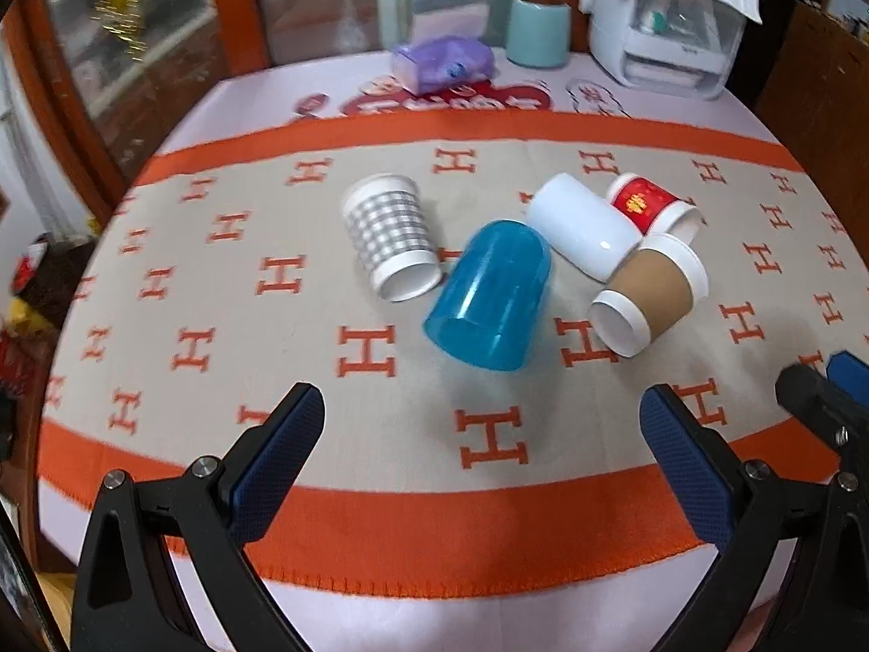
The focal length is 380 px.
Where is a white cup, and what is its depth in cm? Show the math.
Pixel: (566, 212)
Edge pixels: (538, 191), (623, 258)
Size in pixels = sqrt((623 - 538)**2 + (258 - 191)**2) = 108 px
Physical size ~ 9.0 cm
Distance = focal length * physical size / size in pixels = 380 * 9.0 / 108 = 31.7 cm
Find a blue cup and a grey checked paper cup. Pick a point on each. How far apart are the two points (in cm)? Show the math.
Blue cup: pixel (480, 320), depth ~ 24.4 cm
Grey checked paper cup: pixel (382, 209), depth ~ 28.0 cm
Offset in the image plane ~ 11.0 cm
Depth offset = 28.0 - 24.4 = 3.6 cm
Distance = sqrt(offset in the image plane**2 + depth offset**2) = sqrt(11.0**2 + 3.6**2) = 11.6 cm
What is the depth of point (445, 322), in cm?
24.7
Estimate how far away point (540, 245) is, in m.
0.284
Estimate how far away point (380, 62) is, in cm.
58.9
